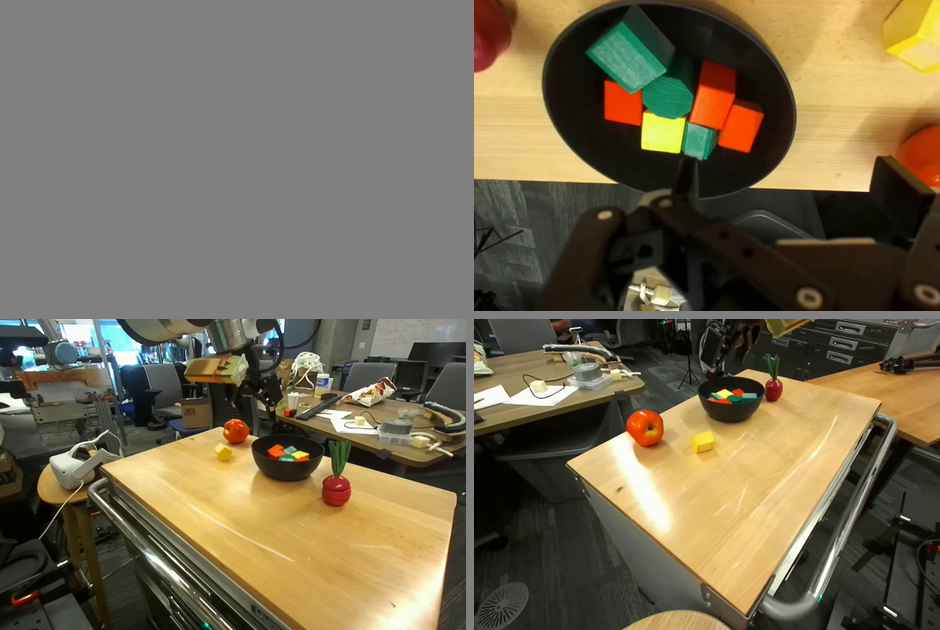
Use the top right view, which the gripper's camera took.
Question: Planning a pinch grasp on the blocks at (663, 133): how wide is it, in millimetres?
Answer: Roughly 34mm.

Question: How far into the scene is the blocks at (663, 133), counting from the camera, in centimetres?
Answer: Looks like 26cm.

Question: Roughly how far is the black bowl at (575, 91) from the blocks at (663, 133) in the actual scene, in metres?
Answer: Approximately 0.07m.

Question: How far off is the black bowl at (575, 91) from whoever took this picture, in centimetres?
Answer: About 23cm from the camera.

